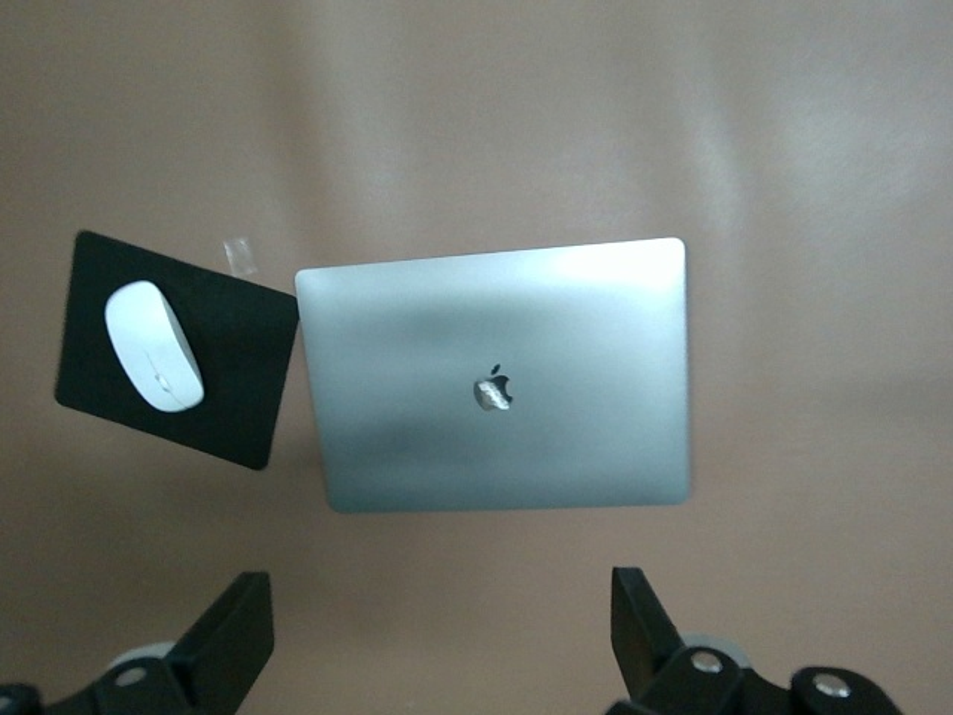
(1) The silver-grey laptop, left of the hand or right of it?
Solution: Right for the silver-grey laptop.
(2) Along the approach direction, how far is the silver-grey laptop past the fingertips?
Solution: Roughly 300 mm ahead of the tips.
